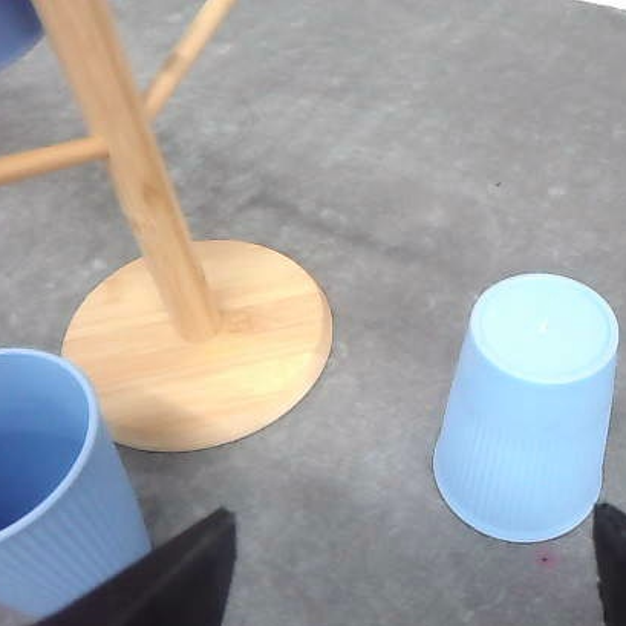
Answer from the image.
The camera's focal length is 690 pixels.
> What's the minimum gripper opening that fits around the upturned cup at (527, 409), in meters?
0.069 m
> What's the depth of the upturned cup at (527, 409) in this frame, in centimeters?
26.3 cm
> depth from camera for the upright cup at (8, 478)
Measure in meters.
0.299 m
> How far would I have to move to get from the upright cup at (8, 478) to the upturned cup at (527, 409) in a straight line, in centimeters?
22.2 cm
